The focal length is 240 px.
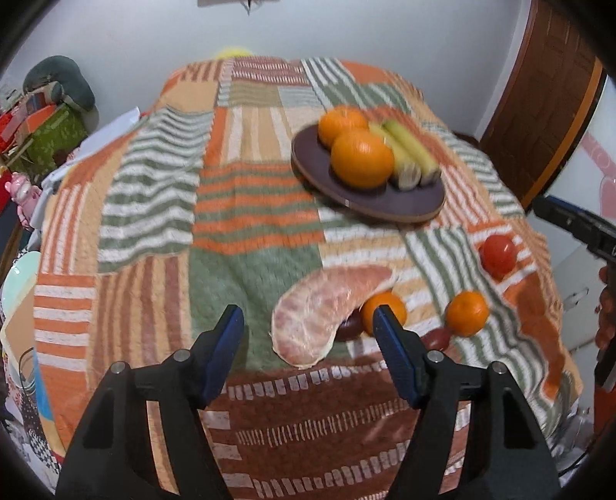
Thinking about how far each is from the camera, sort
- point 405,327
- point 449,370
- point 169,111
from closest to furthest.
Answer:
point 449,370, point 405,327, point 169,111

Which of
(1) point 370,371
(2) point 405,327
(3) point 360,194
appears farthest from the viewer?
(3) point 360,194

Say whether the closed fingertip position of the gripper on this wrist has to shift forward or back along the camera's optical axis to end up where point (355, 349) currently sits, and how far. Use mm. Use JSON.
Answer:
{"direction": "forward", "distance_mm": 21}

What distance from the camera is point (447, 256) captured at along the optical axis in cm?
20.7

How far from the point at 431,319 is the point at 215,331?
0.163 meters

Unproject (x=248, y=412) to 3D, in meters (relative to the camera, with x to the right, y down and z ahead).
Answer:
(-0.035, 0.096, 0.111)

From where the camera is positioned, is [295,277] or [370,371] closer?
[370,371]

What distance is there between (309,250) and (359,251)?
4.3 centimetres

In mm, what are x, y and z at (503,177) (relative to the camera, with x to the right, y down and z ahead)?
(1714, -618, 1491)

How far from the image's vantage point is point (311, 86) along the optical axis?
44.1cm

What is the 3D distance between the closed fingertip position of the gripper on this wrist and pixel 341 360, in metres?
0.045

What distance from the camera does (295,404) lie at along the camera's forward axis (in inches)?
4.53

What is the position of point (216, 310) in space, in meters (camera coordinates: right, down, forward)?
(-0.063, 0.042, 0.148)

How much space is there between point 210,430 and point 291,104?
1.538 ft

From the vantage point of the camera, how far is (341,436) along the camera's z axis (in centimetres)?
10.7

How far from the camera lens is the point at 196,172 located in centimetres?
22.8

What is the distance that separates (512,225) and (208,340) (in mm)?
409

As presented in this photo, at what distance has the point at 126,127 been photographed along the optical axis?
1.600 feet

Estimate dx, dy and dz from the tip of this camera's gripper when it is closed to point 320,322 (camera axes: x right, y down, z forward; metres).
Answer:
(0.007, 0.010, 0.009)

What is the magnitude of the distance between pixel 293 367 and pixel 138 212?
0.686 feet

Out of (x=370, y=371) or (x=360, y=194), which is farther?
(x=360, y=194)

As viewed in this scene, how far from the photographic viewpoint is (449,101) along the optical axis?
1376mm

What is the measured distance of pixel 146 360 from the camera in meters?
0.124

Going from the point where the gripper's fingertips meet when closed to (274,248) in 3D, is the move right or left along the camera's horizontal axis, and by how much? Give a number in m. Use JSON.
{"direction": "left", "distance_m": 0.029}

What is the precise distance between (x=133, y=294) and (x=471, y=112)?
240.2 cm

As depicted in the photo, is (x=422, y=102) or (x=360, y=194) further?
(x=422, y=102)

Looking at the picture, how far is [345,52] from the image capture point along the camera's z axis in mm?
1018
